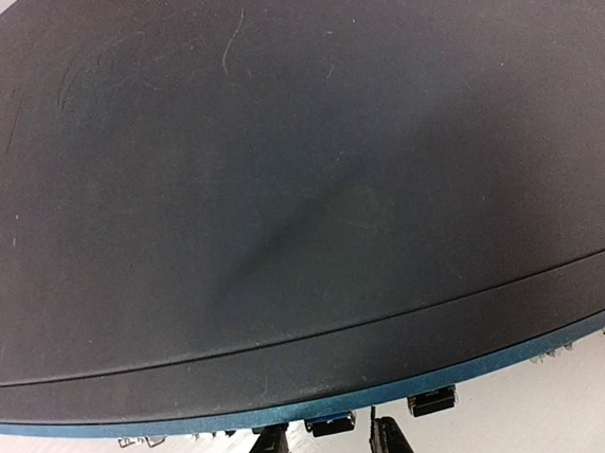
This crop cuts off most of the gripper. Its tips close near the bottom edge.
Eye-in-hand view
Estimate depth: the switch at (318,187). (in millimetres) 95
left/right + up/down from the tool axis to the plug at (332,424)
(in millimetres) right 1 / up 5
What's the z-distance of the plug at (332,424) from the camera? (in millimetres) 92
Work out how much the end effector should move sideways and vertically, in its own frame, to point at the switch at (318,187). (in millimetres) left 2 / up 61
